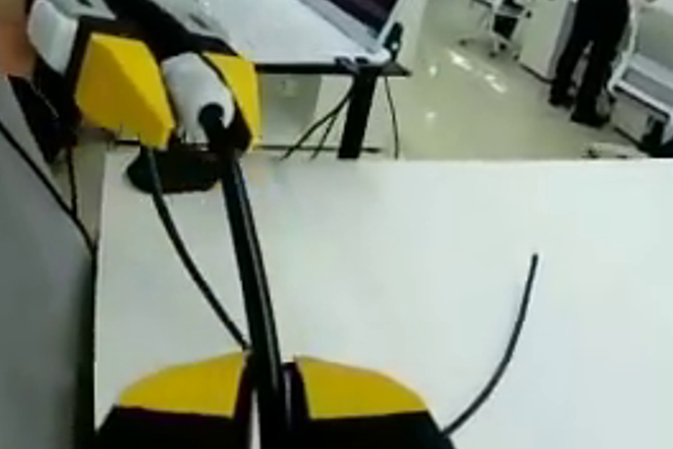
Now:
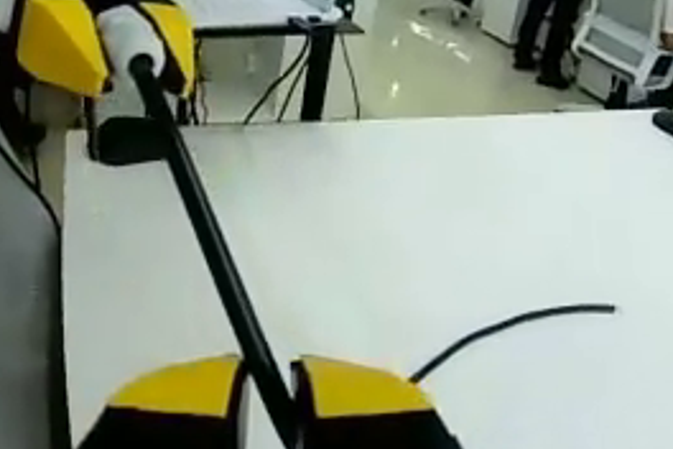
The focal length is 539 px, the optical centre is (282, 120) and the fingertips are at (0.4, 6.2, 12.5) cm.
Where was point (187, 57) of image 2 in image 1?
[252, 109]
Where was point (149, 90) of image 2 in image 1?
[217, 142]
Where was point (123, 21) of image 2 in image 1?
[189, 69]
